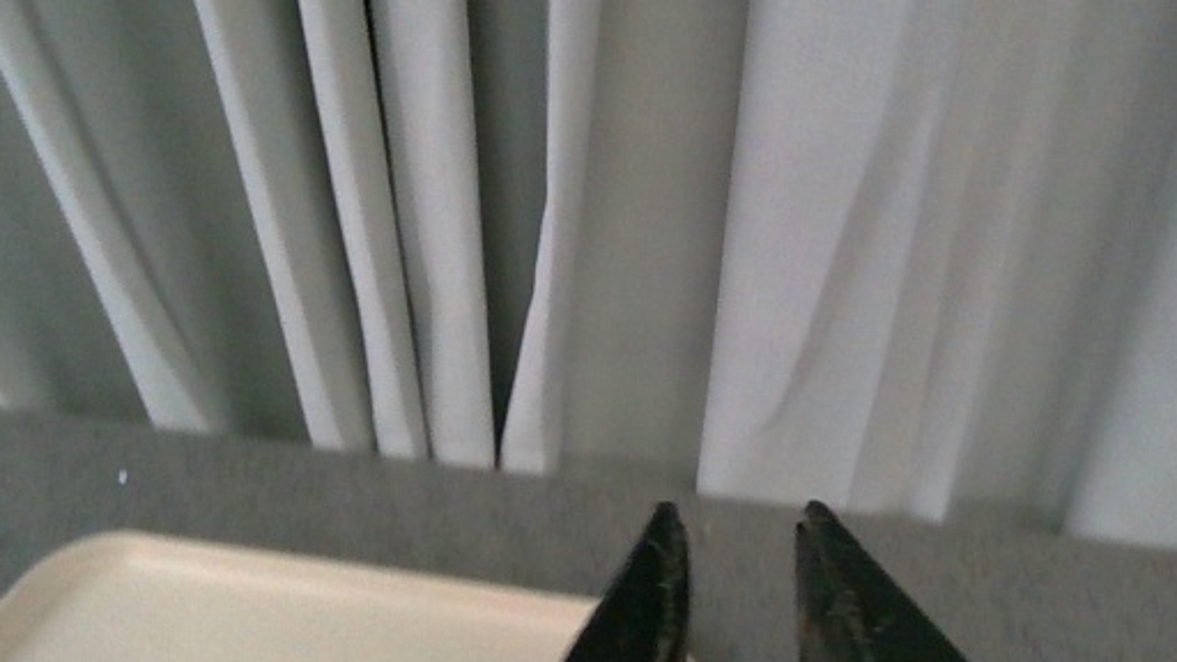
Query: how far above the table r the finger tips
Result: Around 26.3 cm.
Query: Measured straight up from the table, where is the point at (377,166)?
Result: Around 17.7 cm.
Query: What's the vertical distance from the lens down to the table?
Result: Around 33.6 cm.
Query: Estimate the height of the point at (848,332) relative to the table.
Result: Around 12.3 cm.
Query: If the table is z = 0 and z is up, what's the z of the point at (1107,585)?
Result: Around 0.0 cm.
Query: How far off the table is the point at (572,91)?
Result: Around 22.0 cm.
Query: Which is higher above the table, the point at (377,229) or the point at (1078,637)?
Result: The point at (377,229).
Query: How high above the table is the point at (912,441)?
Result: Around 5.2 cm.
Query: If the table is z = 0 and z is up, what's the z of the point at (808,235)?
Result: Around 17.1 cm.
